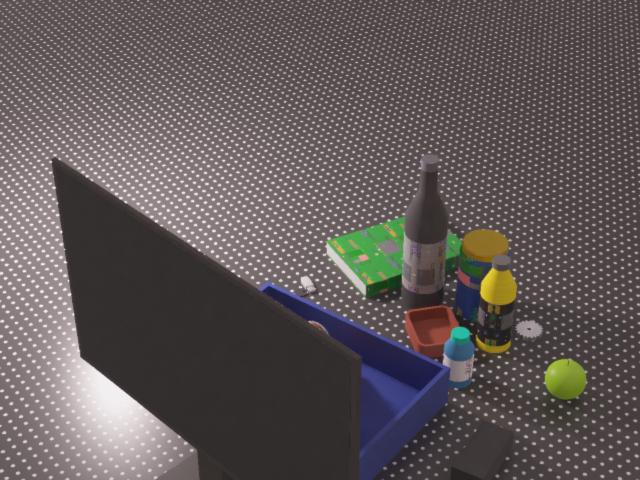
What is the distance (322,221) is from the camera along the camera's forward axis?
100.04 inches

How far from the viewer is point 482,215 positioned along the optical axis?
8.389 ft

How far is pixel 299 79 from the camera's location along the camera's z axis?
118.49 inches

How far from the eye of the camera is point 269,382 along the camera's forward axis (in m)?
1.618

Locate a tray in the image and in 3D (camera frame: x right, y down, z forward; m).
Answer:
(430, 329), at (0.196, 0.158, 2.267)

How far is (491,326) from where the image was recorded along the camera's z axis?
2.187 m

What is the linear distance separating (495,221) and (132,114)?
876mm

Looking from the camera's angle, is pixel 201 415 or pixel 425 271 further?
pixel 425 271

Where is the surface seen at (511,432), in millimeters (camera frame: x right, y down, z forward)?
(301, 302, 2011)

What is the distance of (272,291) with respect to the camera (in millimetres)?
2254

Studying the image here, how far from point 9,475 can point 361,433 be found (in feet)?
1.823

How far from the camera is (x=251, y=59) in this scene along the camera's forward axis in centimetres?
309.0

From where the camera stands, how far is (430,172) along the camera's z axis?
7.104ft

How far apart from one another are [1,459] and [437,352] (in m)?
0.745

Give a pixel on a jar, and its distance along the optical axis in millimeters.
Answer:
(476, 268), 2210 millimeters

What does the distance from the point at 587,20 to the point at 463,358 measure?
4.735ft

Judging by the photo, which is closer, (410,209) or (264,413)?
(264,413)

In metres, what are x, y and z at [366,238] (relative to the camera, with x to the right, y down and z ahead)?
(0.089, -0.003, 2.446)

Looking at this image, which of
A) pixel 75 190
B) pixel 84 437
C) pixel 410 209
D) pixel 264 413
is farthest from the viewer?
pixel 410 209
